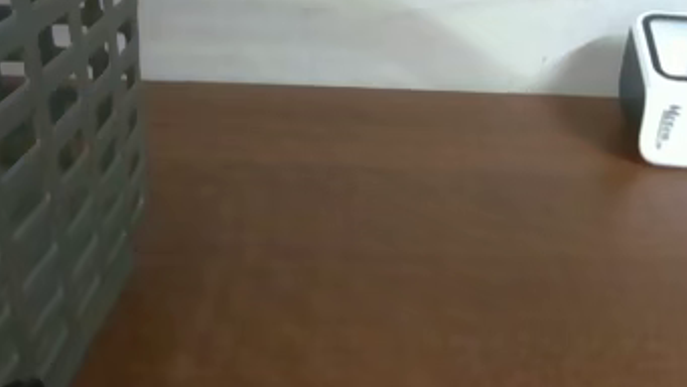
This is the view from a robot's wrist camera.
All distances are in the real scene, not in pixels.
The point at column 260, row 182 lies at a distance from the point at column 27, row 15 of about 27.5 cm.
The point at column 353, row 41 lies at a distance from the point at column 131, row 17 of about 33.1 cm.
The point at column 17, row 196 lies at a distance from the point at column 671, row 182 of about 44.1 cm.
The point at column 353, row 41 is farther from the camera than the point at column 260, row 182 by 13.8 cm.
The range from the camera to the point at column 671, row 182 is 48.2 cm.
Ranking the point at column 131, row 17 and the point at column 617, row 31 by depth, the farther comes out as the point at column 617, row 31.
